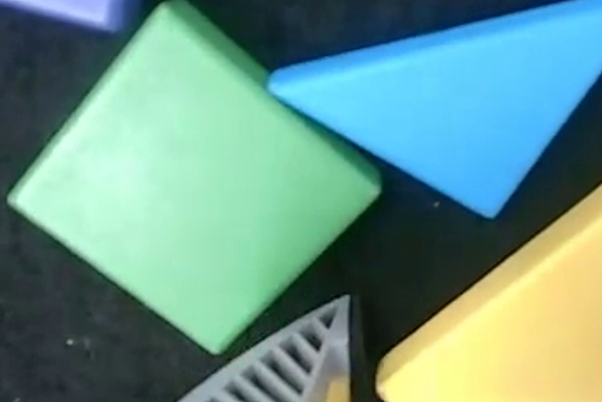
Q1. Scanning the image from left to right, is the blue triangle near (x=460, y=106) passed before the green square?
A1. no

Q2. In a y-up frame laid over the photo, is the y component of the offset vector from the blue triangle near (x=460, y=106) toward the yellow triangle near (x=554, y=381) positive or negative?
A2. negative

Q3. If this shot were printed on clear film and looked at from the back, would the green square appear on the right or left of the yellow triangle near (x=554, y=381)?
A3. right

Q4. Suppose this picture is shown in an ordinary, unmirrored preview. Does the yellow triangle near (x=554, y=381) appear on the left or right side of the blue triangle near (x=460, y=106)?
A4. right

